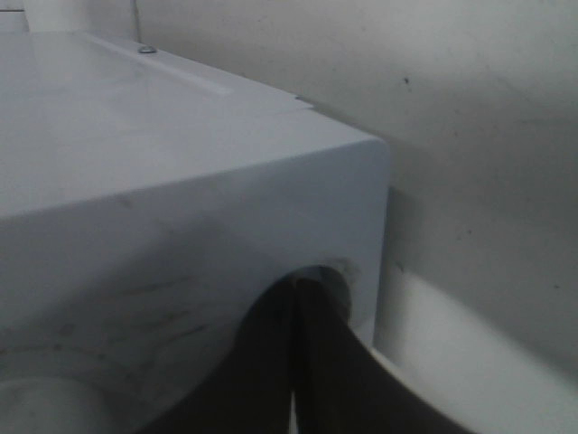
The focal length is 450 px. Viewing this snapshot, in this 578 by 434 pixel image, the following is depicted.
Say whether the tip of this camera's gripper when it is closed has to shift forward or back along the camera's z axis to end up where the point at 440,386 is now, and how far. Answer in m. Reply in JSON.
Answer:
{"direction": "forward", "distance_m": 0.025}

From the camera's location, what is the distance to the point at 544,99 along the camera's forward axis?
98 mm

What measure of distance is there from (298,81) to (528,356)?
0.117 meters

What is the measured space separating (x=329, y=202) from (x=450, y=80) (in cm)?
4.6

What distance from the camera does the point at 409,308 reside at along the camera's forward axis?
149 mm

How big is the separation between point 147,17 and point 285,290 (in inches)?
9.79

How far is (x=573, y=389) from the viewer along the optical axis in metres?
0.108

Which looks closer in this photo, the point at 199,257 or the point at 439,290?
the point at 199,257

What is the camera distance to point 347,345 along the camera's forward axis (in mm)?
85

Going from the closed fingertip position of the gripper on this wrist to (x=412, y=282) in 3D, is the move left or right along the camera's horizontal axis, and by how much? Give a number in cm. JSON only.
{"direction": "right", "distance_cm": 3.9}

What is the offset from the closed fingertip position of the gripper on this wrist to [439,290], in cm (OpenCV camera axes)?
(4.5, -0.4, 1.6)

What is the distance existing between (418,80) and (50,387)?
0.111 m

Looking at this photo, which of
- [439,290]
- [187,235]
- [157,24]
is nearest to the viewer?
[187,235]

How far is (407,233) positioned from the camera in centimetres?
14.2

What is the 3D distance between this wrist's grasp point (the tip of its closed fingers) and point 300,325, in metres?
0.025

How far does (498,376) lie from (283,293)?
6.7 centimetres

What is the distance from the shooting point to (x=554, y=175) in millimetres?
100

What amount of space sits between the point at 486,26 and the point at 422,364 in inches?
4.11

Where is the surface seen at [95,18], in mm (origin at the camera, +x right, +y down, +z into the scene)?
(-166, -155, 392)

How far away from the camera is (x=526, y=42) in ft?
0.323

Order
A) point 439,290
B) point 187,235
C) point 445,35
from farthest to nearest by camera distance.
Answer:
point 439,290
point 445,35
point 187,235

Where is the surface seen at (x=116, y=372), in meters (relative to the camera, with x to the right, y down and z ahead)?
(-0.033, 0.033, 0.086)

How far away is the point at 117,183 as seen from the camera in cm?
8.0

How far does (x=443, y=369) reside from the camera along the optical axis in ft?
0.466

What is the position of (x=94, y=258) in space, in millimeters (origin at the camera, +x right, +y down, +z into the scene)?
(-33, 10, 78)

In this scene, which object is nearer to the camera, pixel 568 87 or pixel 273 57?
pixel 568 87

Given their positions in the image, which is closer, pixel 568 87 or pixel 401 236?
pixel 568 87
